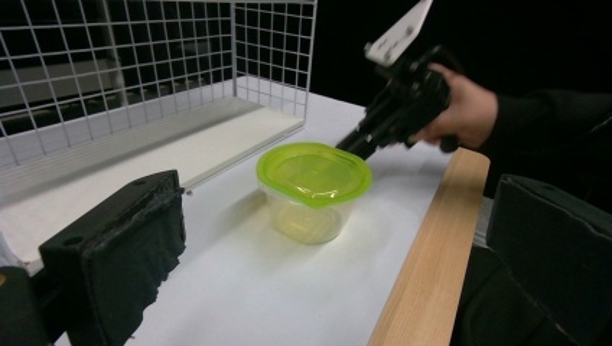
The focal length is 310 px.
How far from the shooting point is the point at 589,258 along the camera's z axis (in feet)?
0.20

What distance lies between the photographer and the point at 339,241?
0.984 feet

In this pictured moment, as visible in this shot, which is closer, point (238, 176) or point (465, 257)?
point (465, 257)

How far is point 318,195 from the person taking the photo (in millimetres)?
263

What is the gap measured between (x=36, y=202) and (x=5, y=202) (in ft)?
0.08

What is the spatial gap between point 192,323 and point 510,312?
0.925ft

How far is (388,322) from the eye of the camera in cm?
25.3

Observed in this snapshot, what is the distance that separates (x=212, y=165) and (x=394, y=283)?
9.32 inches

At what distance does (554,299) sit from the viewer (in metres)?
0.07

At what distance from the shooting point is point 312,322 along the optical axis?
0.23 metres

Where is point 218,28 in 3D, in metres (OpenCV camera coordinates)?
(-0.179, -0.298, 0.639)

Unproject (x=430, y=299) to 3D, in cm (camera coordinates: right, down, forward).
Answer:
(11.1, 11.3, 27.8)

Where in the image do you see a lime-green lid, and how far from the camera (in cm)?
(311, 185), 29.0 cm

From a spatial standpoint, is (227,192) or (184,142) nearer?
(227,192)

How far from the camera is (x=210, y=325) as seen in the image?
0.706 ft

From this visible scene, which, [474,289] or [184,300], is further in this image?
[474,289]

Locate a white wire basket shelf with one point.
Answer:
[143,65]

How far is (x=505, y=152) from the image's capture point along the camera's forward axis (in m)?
0.37
